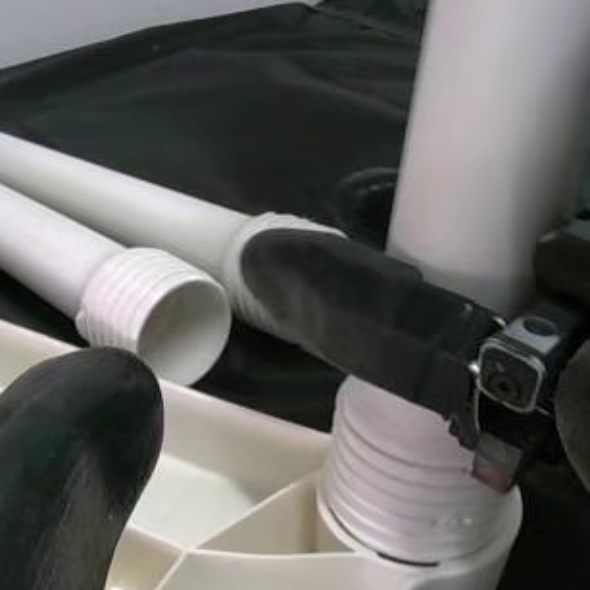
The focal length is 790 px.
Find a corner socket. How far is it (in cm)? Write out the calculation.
Pixel: (416, 527)
Opposite edges: (329, 451), (516, 533)
Apparent span = √((516 - 329)² + (533 - 451)²) = 204 px
True span ≈ 5.3 cm
Depth = focal length × true span / apparent span = 790 × 5.3 / 204 = 20.5 cm
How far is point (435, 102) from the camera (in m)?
0.143
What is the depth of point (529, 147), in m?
0.138
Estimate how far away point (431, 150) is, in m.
0.147
